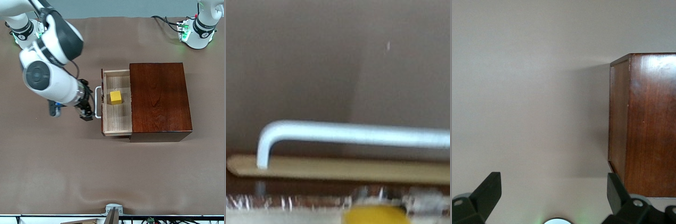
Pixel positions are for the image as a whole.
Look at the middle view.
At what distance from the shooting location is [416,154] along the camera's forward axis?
49.3 centimetres

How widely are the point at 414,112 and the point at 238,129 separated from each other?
0.187 meters

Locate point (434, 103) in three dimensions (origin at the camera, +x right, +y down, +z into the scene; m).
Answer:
(0.104, -0.008, 0.478)

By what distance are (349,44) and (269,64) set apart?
0.263 feet

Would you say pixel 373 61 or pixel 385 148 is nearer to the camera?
pixel 373 61

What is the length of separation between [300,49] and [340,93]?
0.062 metres

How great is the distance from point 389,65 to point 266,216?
198 mm

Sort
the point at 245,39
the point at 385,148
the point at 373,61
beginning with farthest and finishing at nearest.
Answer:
1. the point at 385,148
2. the point at 373,61
3. the point at 245,39

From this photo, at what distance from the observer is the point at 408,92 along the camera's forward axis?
0.467 m

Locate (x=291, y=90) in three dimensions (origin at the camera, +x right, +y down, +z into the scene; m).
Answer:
(-0.047, -0.022, 0.441)

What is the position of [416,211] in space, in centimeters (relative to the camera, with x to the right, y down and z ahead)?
(5.3, 6.8, 29.9)

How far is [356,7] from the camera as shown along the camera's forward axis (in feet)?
1.389

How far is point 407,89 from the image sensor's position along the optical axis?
1.526 feet

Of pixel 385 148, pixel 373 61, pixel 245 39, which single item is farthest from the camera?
pixel 385 148

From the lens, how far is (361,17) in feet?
1.406

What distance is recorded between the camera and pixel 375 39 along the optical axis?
0.439m

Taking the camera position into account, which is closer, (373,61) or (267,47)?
(267,47)

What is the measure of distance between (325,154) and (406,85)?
11.1 centimetres

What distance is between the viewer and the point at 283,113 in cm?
44.7

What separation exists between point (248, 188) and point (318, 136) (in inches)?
2.36

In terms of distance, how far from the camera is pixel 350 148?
1.557ft

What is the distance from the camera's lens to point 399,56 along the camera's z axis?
0.450 meters
